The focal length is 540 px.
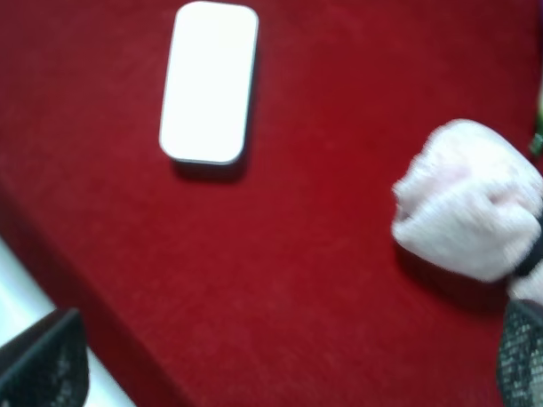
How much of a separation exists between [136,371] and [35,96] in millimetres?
230

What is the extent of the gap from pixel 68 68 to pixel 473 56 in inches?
13.13

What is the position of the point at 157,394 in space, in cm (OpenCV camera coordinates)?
(-8.2, 13.7, 39.4)

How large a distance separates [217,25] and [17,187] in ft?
0.657

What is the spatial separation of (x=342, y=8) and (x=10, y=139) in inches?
11.43

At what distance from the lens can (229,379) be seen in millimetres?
398

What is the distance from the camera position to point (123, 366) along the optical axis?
397 mm

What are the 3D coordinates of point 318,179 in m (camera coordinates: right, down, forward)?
(0.038, -0.019, 0.431)

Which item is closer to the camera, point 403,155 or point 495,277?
point 495,277

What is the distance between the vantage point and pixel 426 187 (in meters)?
0.365

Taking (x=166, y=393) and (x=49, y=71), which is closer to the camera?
(x=166, y=393)

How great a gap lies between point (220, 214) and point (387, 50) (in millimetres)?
196

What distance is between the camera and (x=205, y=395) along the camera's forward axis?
1.294ft

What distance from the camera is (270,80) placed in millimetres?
447

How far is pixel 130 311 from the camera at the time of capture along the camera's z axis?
0.406 meters

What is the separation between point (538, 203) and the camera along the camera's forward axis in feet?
1.144

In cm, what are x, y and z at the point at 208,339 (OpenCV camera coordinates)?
(-4.7, 10.1, 40.3)

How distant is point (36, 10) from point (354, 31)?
0.264m

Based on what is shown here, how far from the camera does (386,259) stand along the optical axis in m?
0.420

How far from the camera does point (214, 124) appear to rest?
41.7 centimetres

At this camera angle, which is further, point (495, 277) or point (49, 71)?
point (49, 71)
